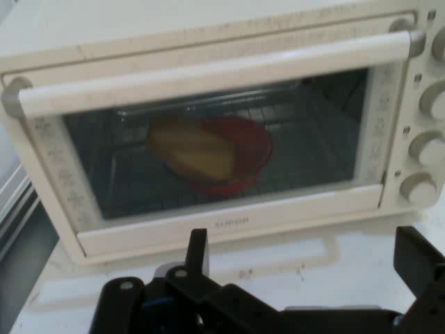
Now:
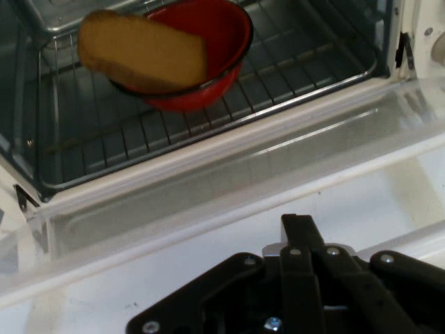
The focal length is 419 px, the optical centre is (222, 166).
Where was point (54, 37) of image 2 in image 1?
[122, 120]
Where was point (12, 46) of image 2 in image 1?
[94, 125]
